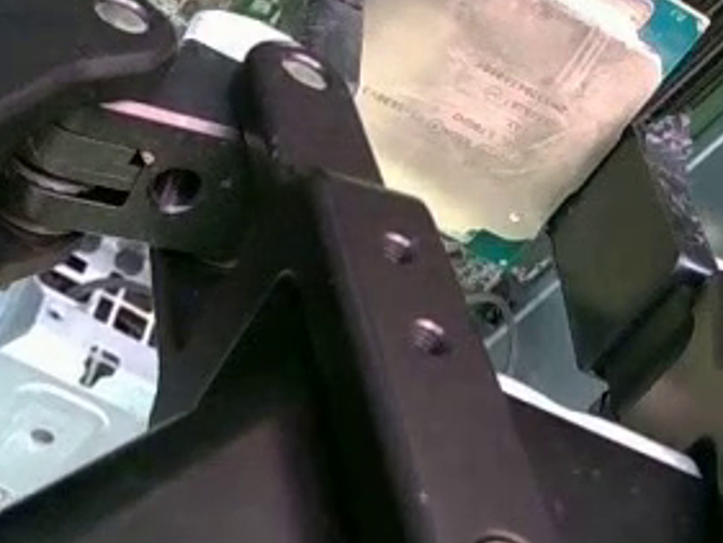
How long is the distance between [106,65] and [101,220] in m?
0.016

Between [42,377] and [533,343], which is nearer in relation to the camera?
[42,377]

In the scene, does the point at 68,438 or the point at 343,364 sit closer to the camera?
the point at 343,364

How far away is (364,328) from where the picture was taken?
0.250 feet

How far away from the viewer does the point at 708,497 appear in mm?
92

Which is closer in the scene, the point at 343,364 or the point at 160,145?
the point at 343,364

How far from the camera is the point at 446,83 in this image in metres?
0.142

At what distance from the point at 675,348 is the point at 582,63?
0.042m

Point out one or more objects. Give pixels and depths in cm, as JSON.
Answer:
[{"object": "cpu", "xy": [513, 63], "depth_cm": 13.9}]

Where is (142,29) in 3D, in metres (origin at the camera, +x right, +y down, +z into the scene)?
(-0.022, -0.024, 0.102)

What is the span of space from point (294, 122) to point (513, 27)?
0.048m

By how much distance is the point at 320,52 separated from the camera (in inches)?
4.80

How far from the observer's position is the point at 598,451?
9.0cm

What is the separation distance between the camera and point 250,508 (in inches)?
2.68

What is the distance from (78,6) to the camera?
10.0cm

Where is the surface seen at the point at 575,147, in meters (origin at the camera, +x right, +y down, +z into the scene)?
(0.031, -0.018, 0.148)

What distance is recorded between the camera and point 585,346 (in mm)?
139
